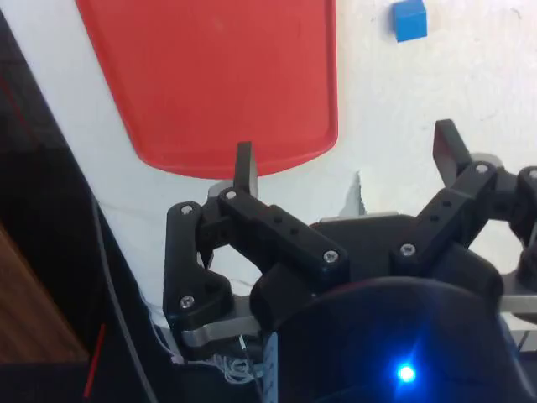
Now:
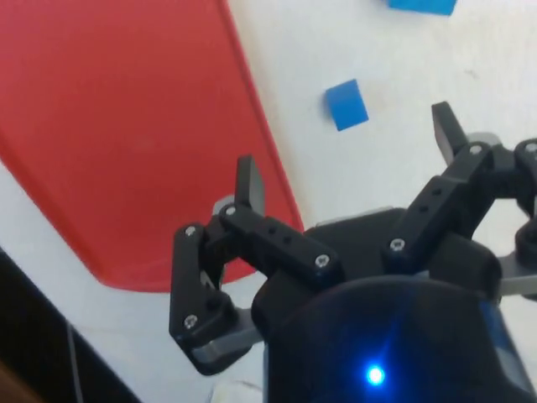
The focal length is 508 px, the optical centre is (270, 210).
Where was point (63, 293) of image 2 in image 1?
[97, 167]
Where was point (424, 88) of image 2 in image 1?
[475, 18]
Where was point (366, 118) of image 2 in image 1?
[424, 34]
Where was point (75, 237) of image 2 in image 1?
[127, 111]
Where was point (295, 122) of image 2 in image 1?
[357, 30]
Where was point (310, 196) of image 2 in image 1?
[349, 106]
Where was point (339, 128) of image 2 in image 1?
[398, 40]
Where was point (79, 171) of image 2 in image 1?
[148, 45]
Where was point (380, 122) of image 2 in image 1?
[429, 44]
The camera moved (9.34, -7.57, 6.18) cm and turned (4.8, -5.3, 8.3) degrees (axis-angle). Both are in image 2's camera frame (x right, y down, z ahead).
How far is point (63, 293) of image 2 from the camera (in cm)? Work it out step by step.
Match in image 1: (97, 167)
Lens distortion: small
Without the rotation = (97, 167) rotated by (-4.8, 5.3, -8.3) degrees = (147, 231)
Shift in x = 147 - 63 = 84 px
Pixels from centre = 147 - 270 = -123 px
Depth = (focal length × move right - pixels from centre × move ahead) / shift = (508 × 9.34 - (-123) × 6.18) / 84 = (4744.72 - (-760.14)) / 84 = 5504.86 / 84 = 65.5 cm
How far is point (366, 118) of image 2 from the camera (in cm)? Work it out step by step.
Match in image 1: (424, 34)
Lens distortion: small
Without the rotation = (424, 34) rotated by (-4.8, 5.3, -8.3) degrees = (447, 52)
Shift in x = 447 - 366 = 81 px
Pixels from centre = 447 - 270 = 177 px
Depth = (focal length × move right - pixels from centre × move ahead) / shift = (508 × 9.34 - 177 × 6.18) / 81 = (4744.72 - 1093.86) / 81 = 3650.86 / 81 = 45.1 cm
